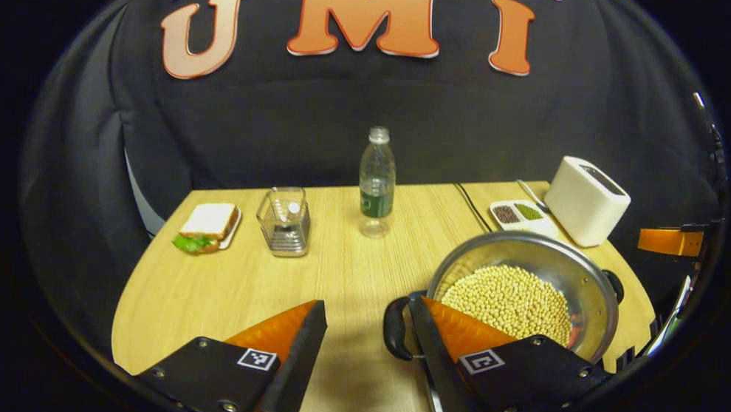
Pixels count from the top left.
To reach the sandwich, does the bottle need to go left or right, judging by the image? left
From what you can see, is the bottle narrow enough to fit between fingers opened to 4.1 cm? no
